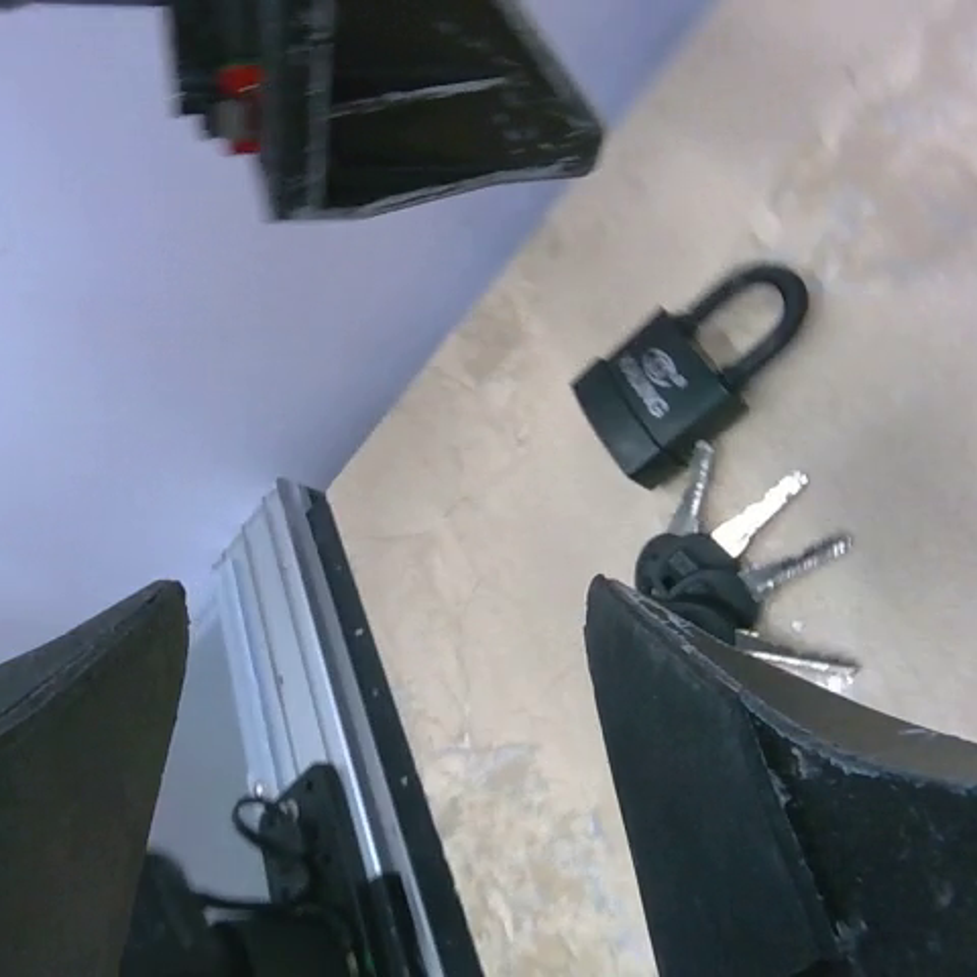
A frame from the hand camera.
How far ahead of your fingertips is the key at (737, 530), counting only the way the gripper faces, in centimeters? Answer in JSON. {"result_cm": 9.2}
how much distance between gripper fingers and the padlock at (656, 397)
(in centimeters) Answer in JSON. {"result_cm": 18.6}
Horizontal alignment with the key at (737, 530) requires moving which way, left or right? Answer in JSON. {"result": "right"}
